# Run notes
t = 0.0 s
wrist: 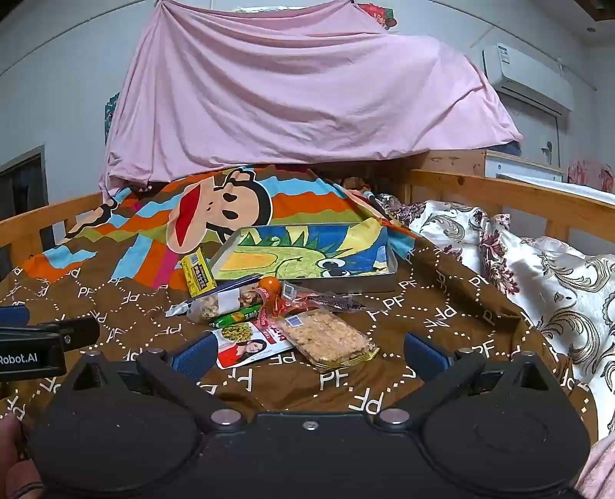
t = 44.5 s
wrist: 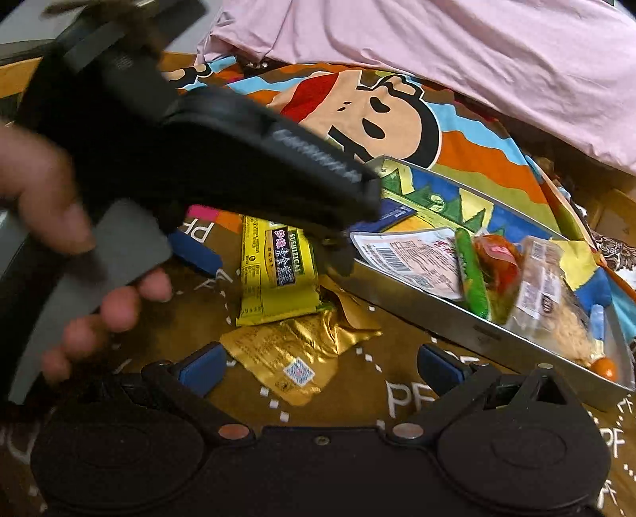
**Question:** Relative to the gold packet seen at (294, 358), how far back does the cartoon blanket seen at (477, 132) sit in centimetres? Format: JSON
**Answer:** {"value_cm": 28.7}

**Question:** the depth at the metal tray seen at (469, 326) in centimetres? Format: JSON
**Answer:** {"value_cm": 18.7}

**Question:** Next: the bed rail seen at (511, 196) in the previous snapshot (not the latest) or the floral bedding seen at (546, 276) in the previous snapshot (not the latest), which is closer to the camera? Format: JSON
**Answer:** {"value": "floral bedding"}

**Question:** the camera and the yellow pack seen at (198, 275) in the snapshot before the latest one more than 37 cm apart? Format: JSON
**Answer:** {"value": true}

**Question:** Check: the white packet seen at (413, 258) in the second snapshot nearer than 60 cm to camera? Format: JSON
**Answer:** {"value": true}

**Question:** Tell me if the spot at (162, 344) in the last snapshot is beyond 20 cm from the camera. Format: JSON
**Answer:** {"value": false}

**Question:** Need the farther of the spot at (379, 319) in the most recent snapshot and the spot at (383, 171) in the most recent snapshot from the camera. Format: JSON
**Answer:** {"value": "spot at (383, 171) in the most recent snapshot"}

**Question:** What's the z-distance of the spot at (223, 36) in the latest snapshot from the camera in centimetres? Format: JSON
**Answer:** {"value_cm": 53.1}

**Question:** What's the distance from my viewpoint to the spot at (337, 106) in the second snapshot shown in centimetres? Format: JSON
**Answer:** {"value_cm": 44.2}

